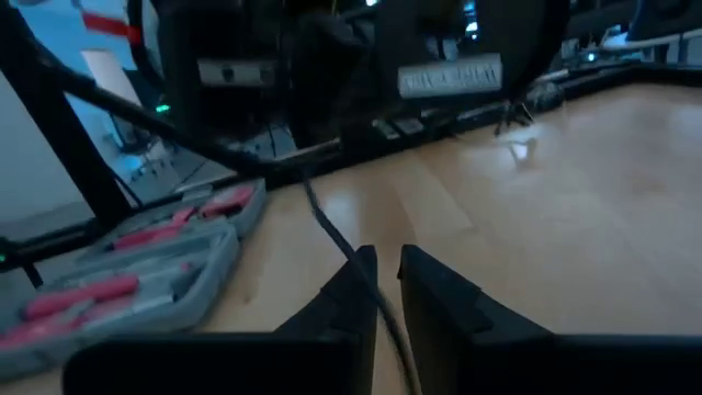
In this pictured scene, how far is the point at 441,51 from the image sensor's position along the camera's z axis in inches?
5.30

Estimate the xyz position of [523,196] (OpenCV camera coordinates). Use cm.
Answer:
(13.6, -0.1, 28.3)

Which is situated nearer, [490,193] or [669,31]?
[490,193]

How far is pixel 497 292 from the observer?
0.656 feet

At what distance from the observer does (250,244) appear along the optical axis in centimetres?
35.3

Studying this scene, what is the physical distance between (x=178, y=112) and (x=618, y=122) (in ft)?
1.317

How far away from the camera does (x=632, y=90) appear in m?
0.429

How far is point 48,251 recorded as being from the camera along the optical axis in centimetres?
50.8

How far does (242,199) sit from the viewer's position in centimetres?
40.5

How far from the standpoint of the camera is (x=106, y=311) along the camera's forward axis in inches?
10.61

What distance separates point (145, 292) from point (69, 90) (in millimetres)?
311

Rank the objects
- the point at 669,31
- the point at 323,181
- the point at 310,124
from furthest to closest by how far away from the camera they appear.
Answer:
the point at 669,31 > the point at 323,181 > the point at 310,124

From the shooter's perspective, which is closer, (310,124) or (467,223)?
(310,124)

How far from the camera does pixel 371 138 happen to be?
47.7 cm

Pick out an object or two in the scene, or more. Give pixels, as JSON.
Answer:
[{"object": "long thin black cord", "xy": [328, 224]}]

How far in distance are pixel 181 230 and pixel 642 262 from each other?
15.39 inches

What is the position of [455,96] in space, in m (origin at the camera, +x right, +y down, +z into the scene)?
(0.038, -0.038, 0.133)
